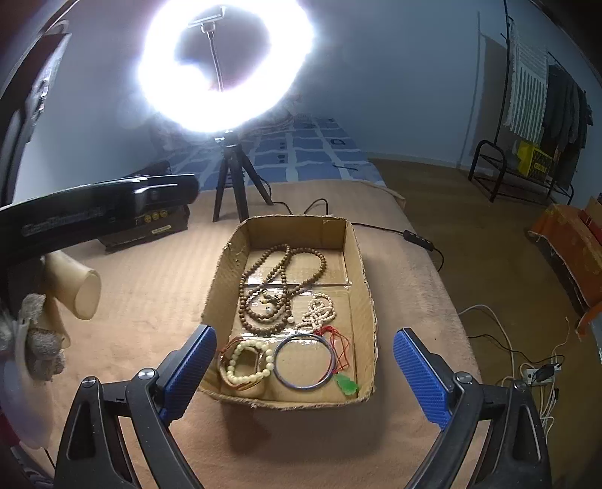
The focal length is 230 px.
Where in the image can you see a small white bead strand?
(318, 310)

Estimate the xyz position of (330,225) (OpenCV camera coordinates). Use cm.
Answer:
(4.2, -5.5, 35.1)

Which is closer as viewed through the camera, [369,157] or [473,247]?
[473,247]

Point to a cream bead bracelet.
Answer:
(248, 363)

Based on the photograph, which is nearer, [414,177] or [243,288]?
[243,288]

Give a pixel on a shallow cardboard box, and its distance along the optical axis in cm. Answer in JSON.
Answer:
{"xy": [364, 287], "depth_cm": 26.1}

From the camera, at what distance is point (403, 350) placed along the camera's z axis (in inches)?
3.96

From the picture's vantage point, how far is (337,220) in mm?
344

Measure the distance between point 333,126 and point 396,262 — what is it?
105.6 cm

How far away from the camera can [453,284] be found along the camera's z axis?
74.5 cm

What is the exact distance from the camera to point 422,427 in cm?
18.4

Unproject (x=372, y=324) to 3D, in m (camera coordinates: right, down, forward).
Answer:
(0.070, 0.064, 0.222)

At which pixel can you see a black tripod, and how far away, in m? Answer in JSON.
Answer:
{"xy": [237, 178], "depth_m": 0.370}

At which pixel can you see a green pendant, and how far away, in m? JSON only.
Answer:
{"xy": [347, 384], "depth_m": 0.222}

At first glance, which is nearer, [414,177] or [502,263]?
[502,263]

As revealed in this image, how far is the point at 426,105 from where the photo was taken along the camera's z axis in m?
1.25

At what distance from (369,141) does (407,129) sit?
1.075ft

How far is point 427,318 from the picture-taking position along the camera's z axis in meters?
0.29

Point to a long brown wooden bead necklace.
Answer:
(280, 278)

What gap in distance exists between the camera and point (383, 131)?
1.46m

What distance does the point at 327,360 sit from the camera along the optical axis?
248mm

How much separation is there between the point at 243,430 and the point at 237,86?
0.45m

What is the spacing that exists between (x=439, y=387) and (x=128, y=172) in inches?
46.84
